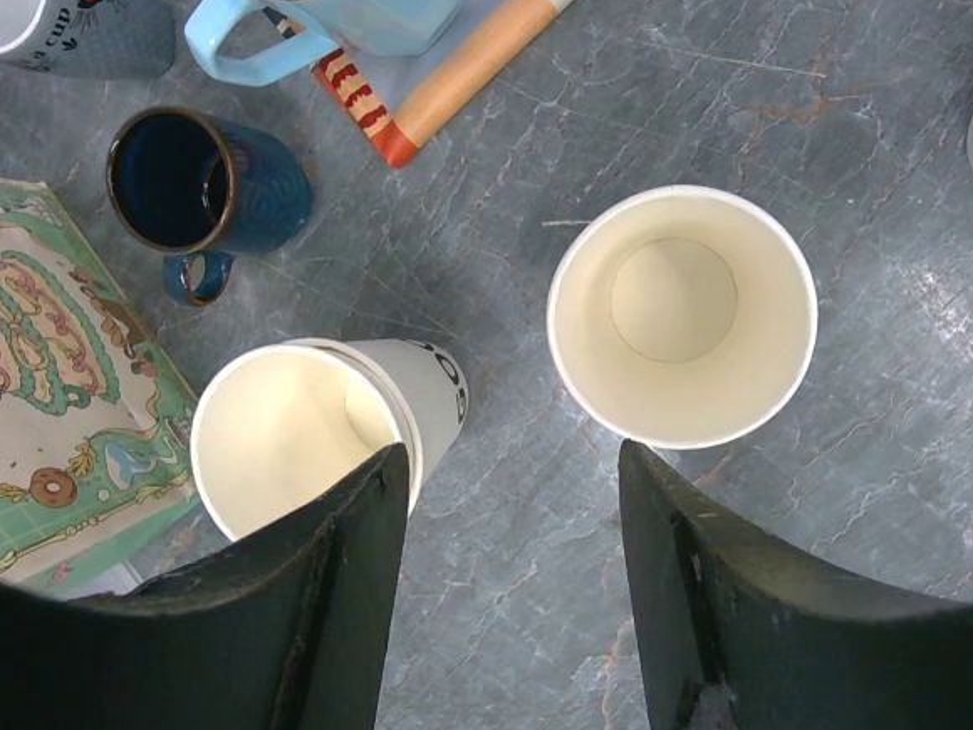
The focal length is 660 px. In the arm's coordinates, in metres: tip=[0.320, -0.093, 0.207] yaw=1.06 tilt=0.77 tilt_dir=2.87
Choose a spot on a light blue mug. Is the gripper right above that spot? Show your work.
Light blue mug: at (381, 10)
Where the gripper would land: (571, 393)
Gap right in the picture ~ -0.078 m
Gap up in the picture ~ 0.145 m
Picture right, in the arm's axes = (cos(yaw), sin(yaw)) = (cos(1.06), sin(1.06)) = (0.489, 0.872)
Picture up, in the arm's axes = (-sin(yaw), cos(yaw)) = (-0.872, 0.489)
Move = gap right * picture right + gap up * picture up = -0.078 * (0.489, 0.872) + 0.145 * (-0.872, 0.489) = (-0.165, 0.003) m
Target = tip + move = (0.320, -0.093) + (-0.165, 0.003) = (0.155, -0.090) m
Length of the move = sqrt((-0.165)**2 + 0.003**2) = 0.165 m
Lined up (within 0.02 m)? 0.165 >= 0.02, so no
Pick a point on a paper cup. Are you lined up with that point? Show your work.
Paper cup: at (683, 299)
Where the gripper would land: (571, 393)
Gap right in the picture ~ 0.038 m
Gap up in the picture ~ 0.030 m
Picture right, in the arm's axes = (cos(yaw), sin(yaw)) = (cos(1.06), sin(1.06)) = (0.489, 0.872)
Picture up, in the arm's axes = (-sin(yaw), cos(yaw)) = (-0.872, 0.489)
Move = gap right * picture right + gap up * picture up = 0.038 * (0.489, 0.872) + 0.030 * (-0.872, 0.489) = (-0.008, 0.048) m
Target = tip + move = (0.320, -0.093) + (-0.008, 0.048) = (0.312, -0.045) m
Length of the move = sqrt((-0.008)**2 + 0.048**2) = 0.049 m
Lined up (within 0.02 m)? 0.049 >= 0.02, so no
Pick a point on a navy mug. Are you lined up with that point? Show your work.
Navy mug: at (205, 187)
Where the gripper would land: (571, 393)
Gap right in the picture ~ -0.206 m
Gap up in the picture ~ 0.091 m
Picture right, in the arm's axes = (cos(yaw), sin(yaw)) = (cos(1.06), sin(1.06)) = (0.489, 0.872)
Picture up, in the arm's axes = (-sin(yaw), cos(yaw)) = (-0.872, 0.489)
Move = gap right * picture right + gap up * picture up = -0.206 * (0.489, 0.872) + 0.091 * (-0.872, 0.489) = (-0.180, -0.135) m
Target = tip + move = (0.320, -0.093) + (-0.180, -0.135) = (0.140, -0.228) m
Length of the move = sqrt((-0.180)**2 + (-0.135)**2) = 0.225 m
Lined up (within 0.02 m)? 0.225 >= 0.02, so no
